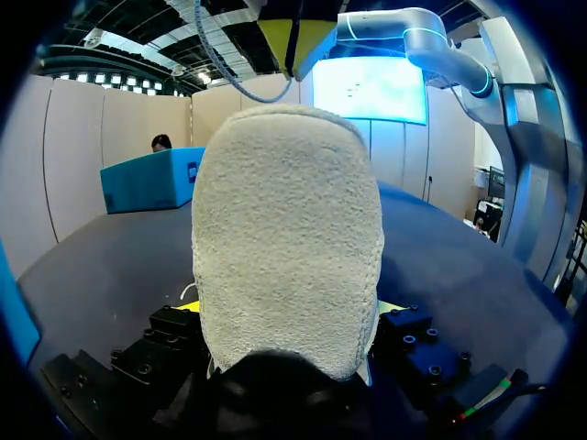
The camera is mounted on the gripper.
distance camera to the point at (x=437, y=264): 180 mm.
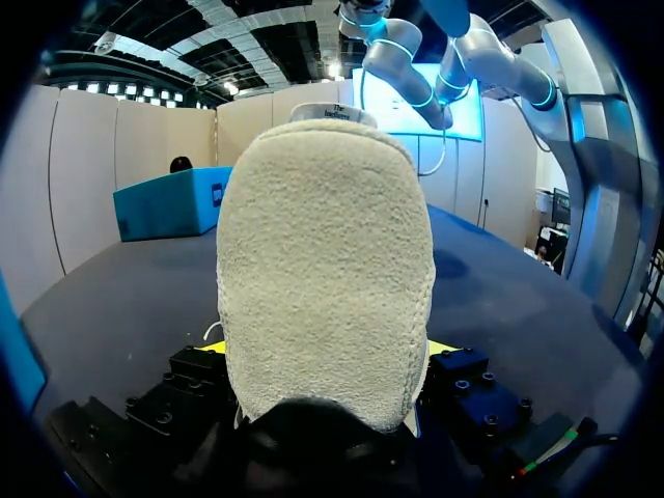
distance camera to the point at (x=426, y=159): 1883 mm.
